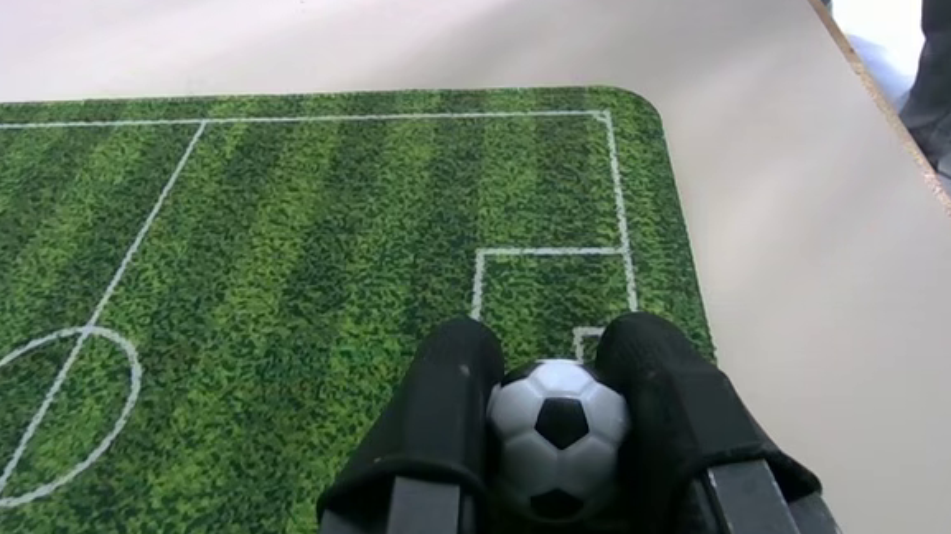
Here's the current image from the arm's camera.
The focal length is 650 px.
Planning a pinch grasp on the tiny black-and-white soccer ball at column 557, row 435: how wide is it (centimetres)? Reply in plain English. I'd say 1.5cm.
